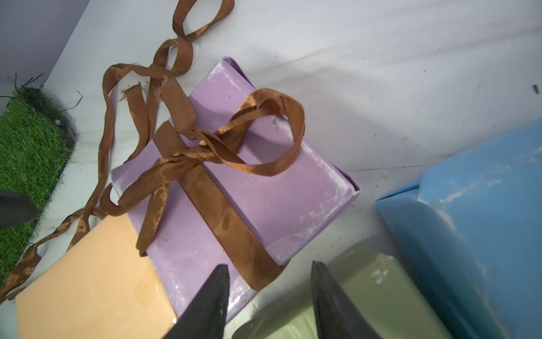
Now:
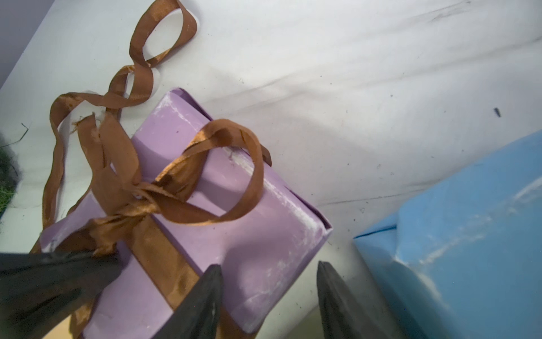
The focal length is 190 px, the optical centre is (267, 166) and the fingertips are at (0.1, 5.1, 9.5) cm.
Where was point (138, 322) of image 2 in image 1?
[188, 246]
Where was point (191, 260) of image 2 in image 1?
[234, 203]
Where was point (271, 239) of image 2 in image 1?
[305, 193]
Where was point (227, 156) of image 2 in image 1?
[272, 120]
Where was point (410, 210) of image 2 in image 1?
[434, 170]
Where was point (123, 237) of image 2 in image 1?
[178, 179]
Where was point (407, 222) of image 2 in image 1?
[430, 177]
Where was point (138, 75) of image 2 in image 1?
[181, 47]
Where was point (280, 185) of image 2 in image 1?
[315, 149]
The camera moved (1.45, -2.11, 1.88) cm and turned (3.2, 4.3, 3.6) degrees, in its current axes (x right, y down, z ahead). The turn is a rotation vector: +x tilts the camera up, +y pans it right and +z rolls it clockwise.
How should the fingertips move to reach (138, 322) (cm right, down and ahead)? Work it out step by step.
In image 1: (188, 246)
Lens distortion: small
With the camera's turn undone = (188, 246) rotated by (-3.2, -4.3, -3.6) degrees = (174, 268)
Parallax in y = 268 - 322 = -54 px
Pixels from centre = 268 - 166 = 102 px
Depth = (focal length × move down - pixels from centre × move ahead) / parallax = (190 × (-2.11) - 102 × 1.88) / (-54) = (-400.9 - 191.76) / (-54) = -592.66 / (-54) = 11.0 cm
Right of the camera ≈ -7.5 cm
Down from the camera ≈ 8.5 cm
Offset = (right, down, depth) - fingertips = (-7.5, 8.5, 11.0) - (0.1, 5.1, 9.5) = (-7.6, 3.4, 1.5) cm
If I closed now, would that point be between the fingertips? no
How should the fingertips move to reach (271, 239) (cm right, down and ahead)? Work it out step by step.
In image 1: (305, 193)
Lens distortion: small, but non-square pixels can throw off triangulation
Depth by eye ≈ 9.5 cm
Right of the camera ≈ 0.2 cm
Down from the camera ≈ 3.4 cm
Offset = (right, down, depth) - fingertips = (0.2, 3.4, 9.5) - (0.1, 5.1, 9.5) = (0.1, -1.7, 0.0) cm
If I closed now, would that point be between the fingertips? maybe
